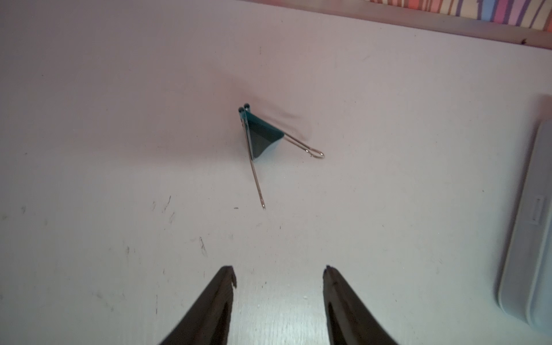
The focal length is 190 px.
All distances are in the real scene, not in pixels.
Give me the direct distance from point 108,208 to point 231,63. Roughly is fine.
155 mm.

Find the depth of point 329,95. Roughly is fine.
185 mm.

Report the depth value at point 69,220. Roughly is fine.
155 mm.

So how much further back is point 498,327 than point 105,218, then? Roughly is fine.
42 mm.

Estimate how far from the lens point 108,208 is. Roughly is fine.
158 mm.

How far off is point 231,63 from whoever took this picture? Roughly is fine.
175 mm.

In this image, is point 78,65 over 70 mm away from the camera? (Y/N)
Y.

